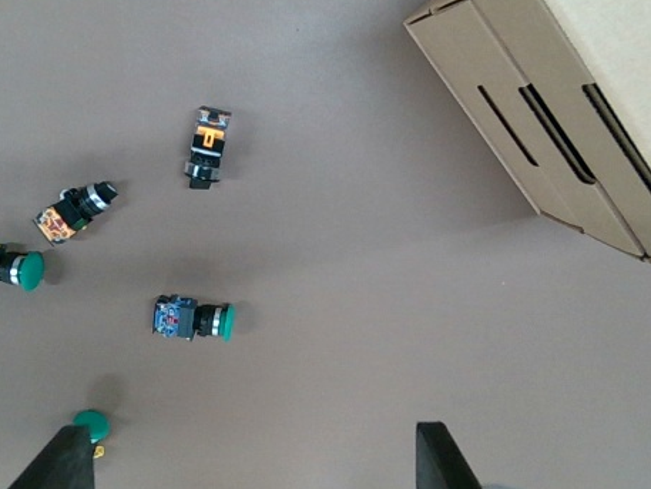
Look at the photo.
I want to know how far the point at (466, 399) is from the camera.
Approximately 63.5 cm.
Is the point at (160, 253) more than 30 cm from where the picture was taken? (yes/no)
Yes.
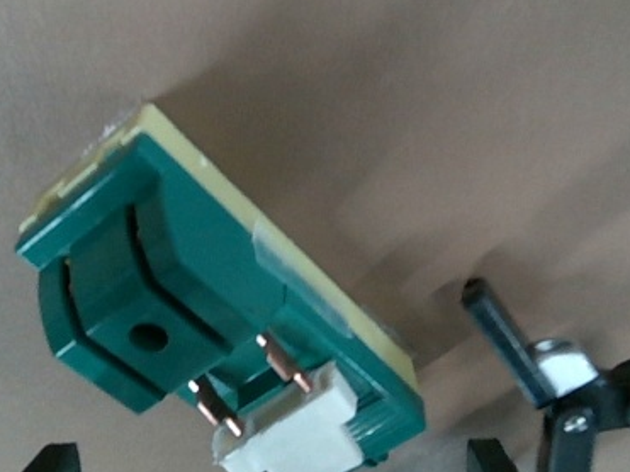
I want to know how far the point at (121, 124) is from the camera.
Approximately 16.4 cm.
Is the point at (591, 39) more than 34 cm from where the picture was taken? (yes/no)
No.
